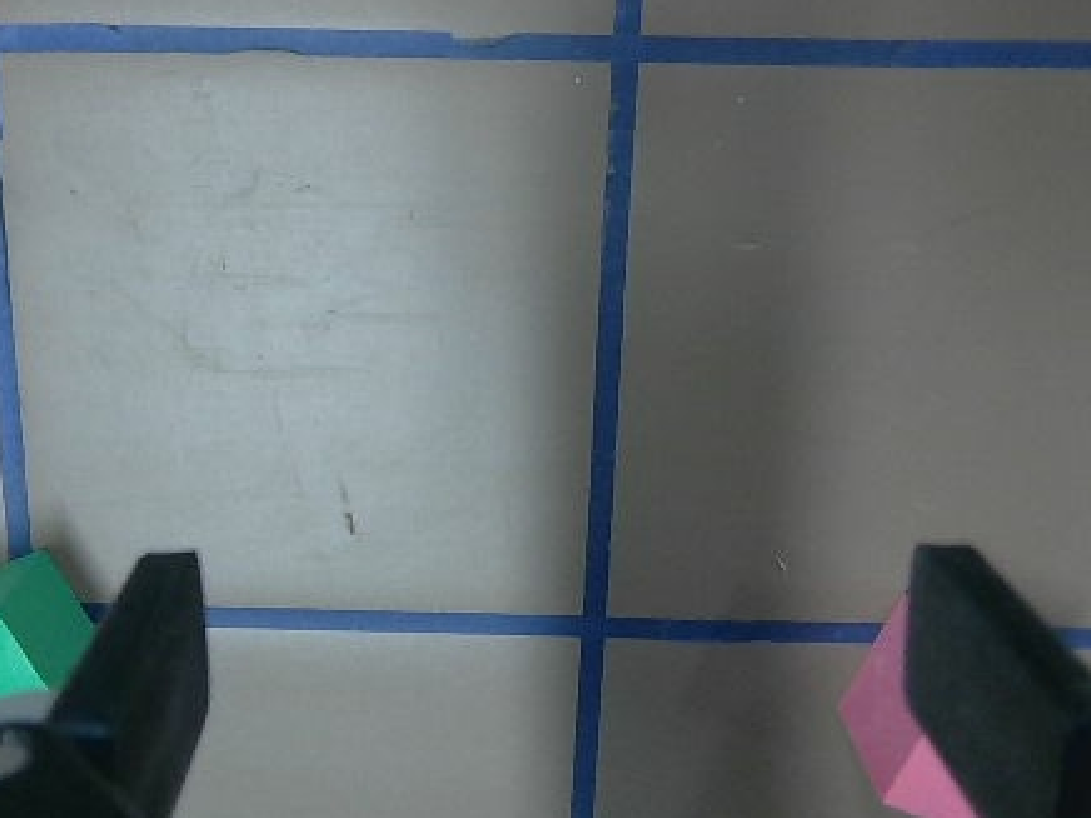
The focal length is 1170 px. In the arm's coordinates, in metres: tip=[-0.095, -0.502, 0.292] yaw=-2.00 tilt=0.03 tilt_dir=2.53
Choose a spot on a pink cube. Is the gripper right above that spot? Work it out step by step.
Pink cube: pixel (914, 784)
Spot straight below the gripper: (522, 208)
Gap right in the picture: about 0.145 m
Gap up in the picture: about -0.214 m
Picture right, in the arm's axes = (cos(yaw), sin(yaw)) = (cos(-2.00), sin(-2.00)) = (-0.416, -0.909)
Picture up, in the arm's axes = (-sin(yaw), cos(yaw)) = (0.909, -0.416)
Move = gap right * picture right + gap up * picture up = 0.145 * (-0.416, -0.909) + (-0.214) * (0.909, -0.416) = (-0.255, -0.043) m
Target = tip + move = (-0.095, -0.502) + (-0.255, -0.043) = (-0.350, -0.545) m
Length of the move = sqrt((-0.255)^2 + (-0.043)^2) = 0.259 m
Lined up (within 0.02 m)? 0.259 >= 0.02, so no
